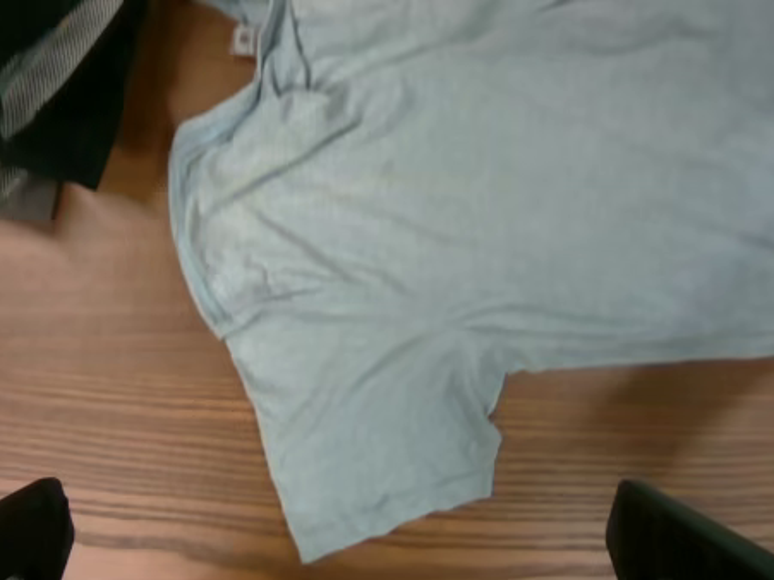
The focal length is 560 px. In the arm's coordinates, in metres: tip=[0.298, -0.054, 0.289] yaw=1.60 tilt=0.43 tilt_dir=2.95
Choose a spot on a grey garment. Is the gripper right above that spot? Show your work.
Grey garment: pixel (508, 186)
Where the gripper would land: (301, 341)
Offset right in the picture ~ 0.150 m
Offset up in the picture ~ 0.113 m
Picture right, in the arm's axes = (cos(yaw), sin(yaw)) = (cos(1.60), sin(1.60)) = (-0.029, 1.000)
Picture up, in the arm's axes = (-sin(yaw), cos(yaw)) = (-1.000, -0.029)
Move = offset right * picture right + offset up * picture up = 0.150 * (-0.029, 1.000) + 0.113 * (-1.000, -0.029) = (-0.117, 0.147) m
Goal = tip + move = (0.298, -0.054) + (-0.117, 0.147) = (0.181, 0.093) m
Distance to move = sqrt((-0.117)**2 + 0.147**2) = 0.188 m
Lined up (within 0.02 m)? 0.188 >= 0.02, so no
